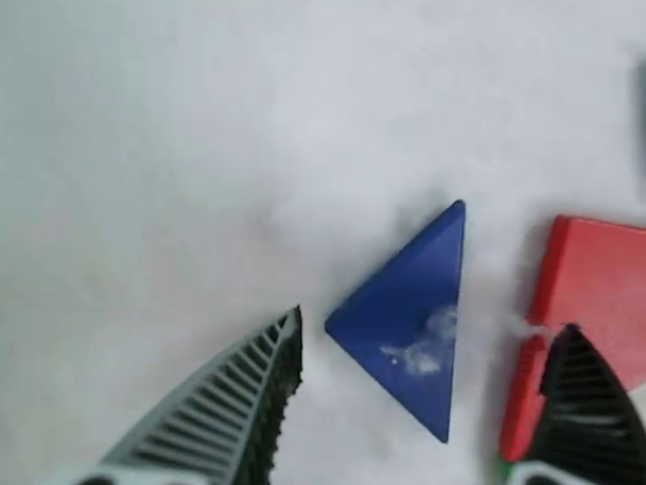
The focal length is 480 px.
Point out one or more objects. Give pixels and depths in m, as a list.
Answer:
- dark-blue triangle (408, 325): 0.124 m
- red triangle (599, 293): 0.118 m

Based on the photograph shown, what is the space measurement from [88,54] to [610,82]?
0.127 meters

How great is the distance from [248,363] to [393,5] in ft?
0.289

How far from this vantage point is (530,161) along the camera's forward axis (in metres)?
0.119

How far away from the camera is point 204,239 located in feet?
0.413

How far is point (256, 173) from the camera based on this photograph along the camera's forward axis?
0.122 m

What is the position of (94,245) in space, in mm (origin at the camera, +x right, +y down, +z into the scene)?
(-60, 1, 128)

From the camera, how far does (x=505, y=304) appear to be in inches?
4.98

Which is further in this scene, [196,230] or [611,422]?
[196,230]

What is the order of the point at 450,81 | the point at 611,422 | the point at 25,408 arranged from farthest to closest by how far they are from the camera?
the point at 25,408
the point at 450,81
the point at 611,422

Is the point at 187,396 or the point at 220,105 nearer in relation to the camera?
the point at 187,396

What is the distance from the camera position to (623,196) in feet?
0.393

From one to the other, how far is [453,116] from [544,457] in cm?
7.7

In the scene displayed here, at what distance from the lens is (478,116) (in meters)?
0.117

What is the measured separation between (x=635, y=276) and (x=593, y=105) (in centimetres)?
4.3

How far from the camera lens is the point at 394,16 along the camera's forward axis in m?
0.113

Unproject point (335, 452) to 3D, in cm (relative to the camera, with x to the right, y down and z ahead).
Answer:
(0.4, 6.0, 13.7)

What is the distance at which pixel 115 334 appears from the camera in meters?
0.133
